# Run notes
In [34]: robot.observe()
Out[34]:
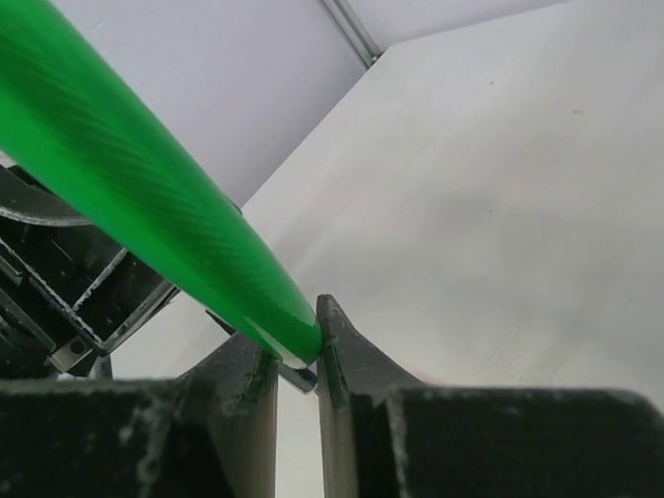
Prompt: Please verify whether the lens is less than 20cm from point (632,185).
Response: No.

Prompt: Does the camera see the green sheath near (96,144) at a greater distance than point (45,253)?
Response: No.

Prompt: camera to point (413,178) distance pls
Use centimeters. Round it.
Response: Around 47cm.

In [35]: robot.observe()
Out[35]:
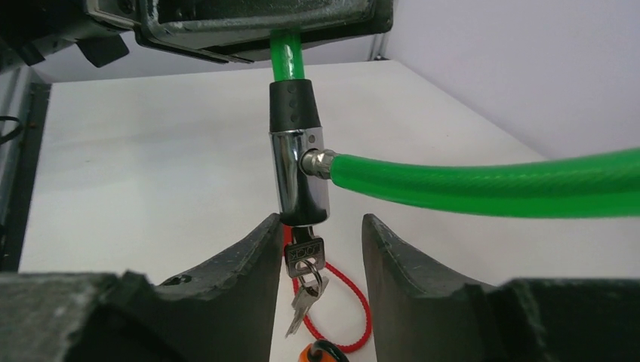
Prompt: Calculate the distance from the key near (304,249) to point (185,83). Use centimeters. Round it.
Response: Around 54cm.

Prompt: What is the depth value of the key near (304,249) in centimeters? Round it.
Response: Around 13cm.

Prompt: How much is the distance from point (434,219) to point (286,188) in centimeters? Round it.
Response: Around 31cm.

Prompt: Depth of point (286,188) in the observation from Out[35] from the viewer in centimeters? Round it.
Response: Around 12cm.

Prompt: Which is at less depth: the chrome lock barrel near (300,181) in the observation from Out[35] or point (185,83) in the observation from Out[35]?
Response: The chrome lock barrel near (300,181) in the observation from Out[35].

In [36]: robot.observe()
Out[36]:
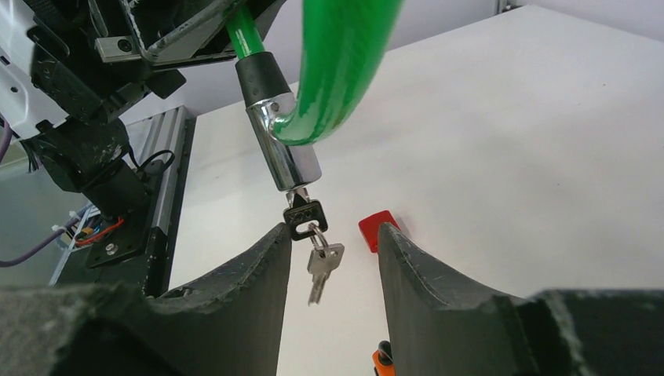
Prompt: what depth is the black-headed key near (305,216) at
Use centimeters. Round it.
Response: Around 15cm.

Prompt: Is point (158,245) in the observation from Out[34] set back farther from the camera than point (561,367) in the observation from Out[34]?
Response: No.

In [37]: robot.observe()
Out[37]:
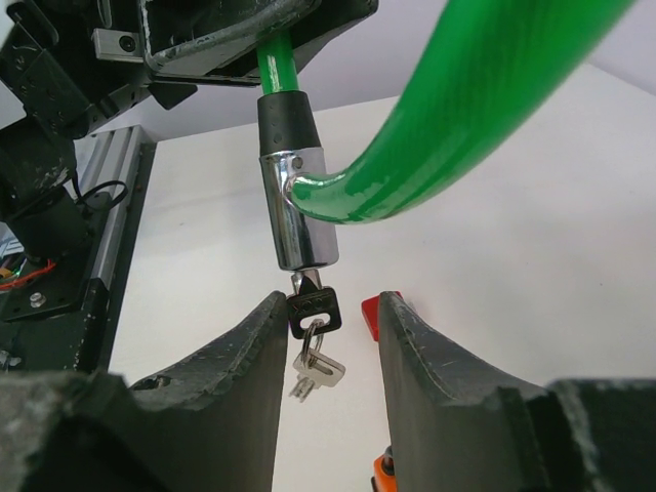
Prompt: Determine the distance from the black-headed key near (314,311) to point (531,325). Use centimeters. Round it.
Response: Around 26cm.

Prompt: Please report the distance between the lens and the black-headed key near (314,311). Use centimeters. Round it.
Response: Around 14cm.

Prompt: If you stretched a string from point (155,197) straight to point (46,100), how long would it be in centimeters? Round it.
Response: Around 28cm.

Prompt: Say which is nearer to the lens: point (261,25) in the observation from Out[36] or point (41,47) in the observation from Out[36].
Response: Point (261,25) in the observation from Out[36].

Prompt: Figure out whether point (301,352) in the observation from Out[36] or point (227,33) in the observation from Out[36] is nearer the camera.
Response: Point (227,33) in the observation from Out[36].

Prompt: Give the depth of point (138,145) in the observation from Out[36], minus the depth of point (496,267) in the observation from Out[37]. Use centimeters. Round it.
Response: 23cm.

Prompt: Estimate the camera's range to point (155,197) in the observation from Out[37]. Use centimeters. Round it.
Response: Around 55cm.

